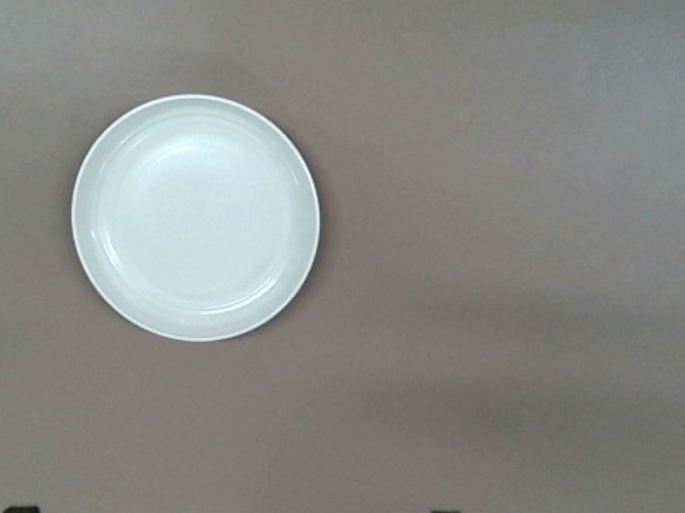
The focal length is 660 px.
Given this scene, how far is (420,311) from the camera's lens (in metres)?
0.572

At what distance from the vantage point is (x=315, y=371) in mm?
575

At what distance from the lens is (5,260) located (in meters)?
0.540

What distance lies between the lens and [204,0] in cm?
51.5

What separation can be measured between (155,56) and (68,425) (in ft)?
1.088

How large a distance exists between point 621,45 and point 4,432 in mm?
620

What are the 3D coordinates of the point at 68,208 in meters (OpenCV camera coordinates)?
(-0.230, -0.041, 0.537)

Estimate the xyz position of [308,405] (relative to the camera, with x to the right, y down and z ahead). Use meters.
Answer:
(-0.031, 0.133, 0.581)

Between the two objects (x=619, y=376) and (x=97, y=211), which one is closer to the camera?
(x=97, y=211)

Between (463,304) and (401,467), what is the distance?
16.0cm

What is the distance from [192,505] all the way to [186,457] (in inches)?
1.92

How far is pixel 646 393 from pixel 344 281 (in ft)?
0.943

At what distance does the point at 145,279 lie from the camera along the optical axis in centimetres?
54.5

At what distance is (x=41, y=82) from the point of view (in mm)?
516

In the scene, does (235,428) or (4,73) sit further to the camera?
(235,428)

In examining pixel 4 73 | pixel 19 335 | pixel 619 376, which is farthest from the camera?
pixel 619 376

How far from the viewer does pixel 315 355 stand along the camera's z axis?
0.573 metres

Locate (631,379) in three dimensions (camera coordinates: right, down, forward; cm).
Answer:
(25.3, 10.9, 59.5)

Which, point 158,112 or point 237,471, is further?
point 237,471

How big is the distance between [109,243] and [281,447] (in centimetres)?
23.6

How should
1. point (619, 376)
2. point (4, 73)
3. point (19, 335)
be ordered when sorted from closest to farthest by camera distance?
1. point (4, 73)
2. point (19, 335)
3. point (619, 376)

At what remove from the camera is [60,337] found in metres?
0.556

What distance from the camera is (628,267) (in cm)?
57.7
